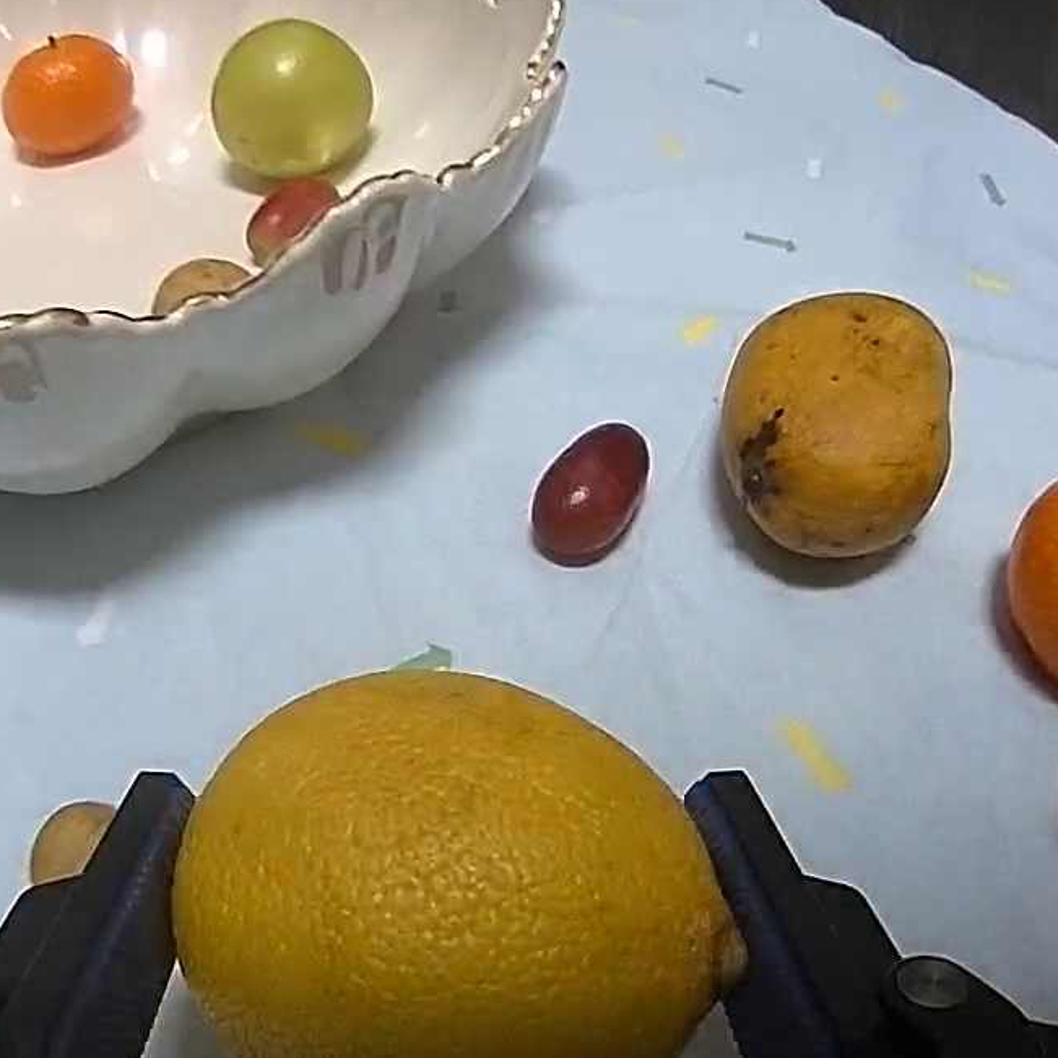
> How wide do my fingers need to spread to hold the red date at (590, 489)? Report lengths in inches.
About 0.7in, judging by the image.
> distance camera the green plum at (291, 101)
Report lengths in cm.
Estimated at 26.1cm.
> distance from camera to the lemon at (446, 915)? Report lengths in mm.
Approximately 84mm.
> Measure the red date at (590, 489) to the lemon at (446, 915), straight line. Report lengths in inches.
Close to 4.6in.
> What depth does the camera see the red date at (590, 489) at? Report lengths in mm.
It's roughly 189mm from the lens.
